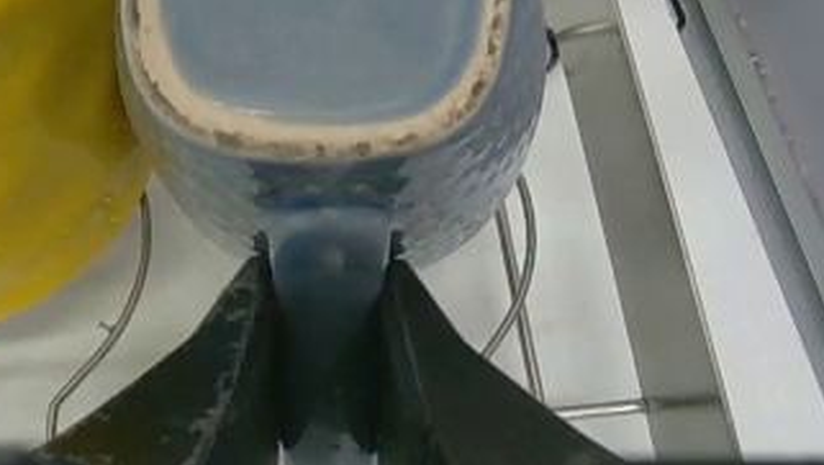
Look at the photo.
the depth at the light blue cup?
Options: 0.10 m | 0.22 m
0.10 m

